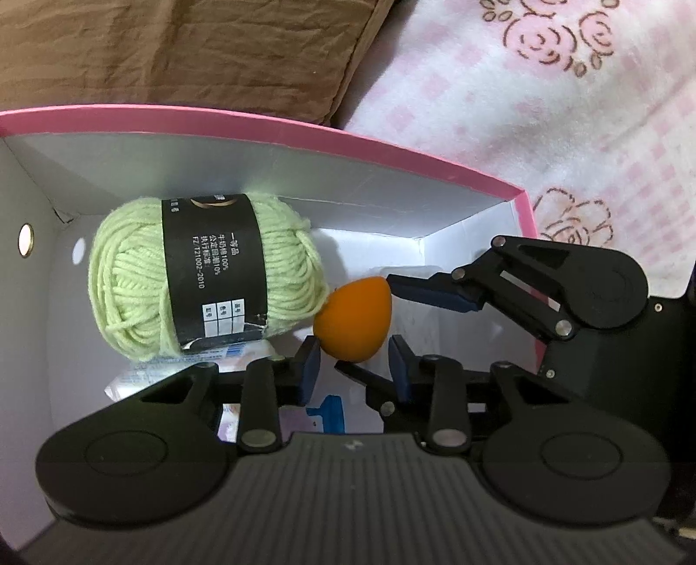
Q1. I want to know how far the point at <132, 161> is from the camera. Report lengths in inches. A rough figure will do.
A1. 4 inches

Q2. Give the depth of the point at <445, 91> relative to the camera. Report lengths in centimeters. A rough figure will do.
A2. 15 centimeters

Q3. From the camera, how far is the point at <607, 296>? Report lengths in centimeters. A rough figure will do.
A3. 10 centimeters

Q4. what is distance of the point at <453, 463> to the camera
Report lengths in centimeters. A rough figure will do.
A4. 5 centimeters

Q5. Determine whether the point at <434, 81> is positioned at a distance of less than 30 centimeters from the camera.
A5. Yep

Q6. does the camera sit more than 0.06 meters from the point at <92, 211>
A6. Yep

